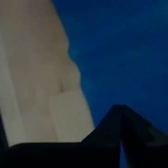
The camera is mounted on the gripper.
Quick check: fingertips to the flat blue strip at column 141, row 60, along the approach axis, how far (inches)? Number only.
Answer:
1.5
From the camera's perspective on the wrist, up or down to point at the flat blue strip at column 141, row 60?
Answer:
up
Figure out whether the flat blue strip at column 141, row 60 lies left or right of the hand.
Answer:
right
